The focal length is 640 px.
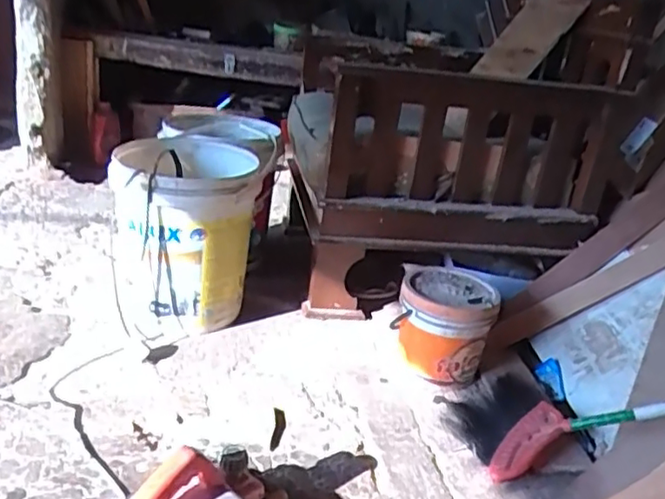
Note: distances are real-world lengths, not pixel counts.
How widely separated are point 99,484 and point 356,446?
441mm

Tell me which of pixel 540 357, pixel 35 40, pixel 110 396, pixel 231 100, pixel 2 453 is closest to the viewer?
pixel 2 453

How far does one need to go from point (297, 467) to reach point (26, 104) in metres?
1.656

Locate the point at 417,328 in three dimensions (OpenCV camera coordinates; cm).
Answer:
(17.2, 16.0, 130.8)

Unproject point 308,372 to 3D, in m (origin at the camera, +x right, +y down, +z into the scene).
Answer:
(-0.051, 0.255, 1.331)

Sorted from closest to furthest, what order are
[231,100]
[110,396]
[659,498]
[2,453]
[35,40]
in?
1. [659,498]
2. [2,453]
3. [110,396]
4. [35,40]
5. [231,100]

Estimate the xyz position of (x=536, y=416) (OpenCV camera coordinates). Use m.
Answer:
(0.381, 0.312, 1.209)

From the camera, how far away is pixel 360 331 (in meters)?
1.501

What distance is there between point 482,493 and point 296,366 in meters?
0.449

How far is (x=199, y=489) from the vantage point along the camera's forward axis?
0.862 m

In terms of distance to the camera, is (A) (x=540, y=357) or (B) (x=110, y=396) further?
(A) (x=540, y=357)

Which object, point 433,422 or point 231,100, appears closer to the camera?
point 433,422

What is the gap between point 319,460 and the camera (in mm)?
1117

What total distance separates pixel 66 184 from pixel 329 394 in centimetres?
131.4

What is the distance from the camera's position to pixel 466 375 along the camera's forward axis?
1.339 m

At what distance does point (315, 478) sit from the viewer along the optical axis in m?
1.047

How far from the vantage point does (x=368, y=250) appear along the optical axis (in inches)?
59.54

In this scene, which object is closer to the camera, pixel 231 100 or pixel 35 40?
pixel 35 40

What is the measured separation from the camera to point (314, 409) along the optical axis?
48.66 inches

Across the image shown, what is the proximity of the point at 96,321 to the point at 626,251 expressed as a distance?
120.9cm

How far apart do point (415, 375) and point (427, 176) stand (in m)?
0.481

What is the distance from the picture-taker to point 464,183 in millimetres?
1548

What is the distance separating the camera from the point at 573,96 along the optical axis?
1.498 m
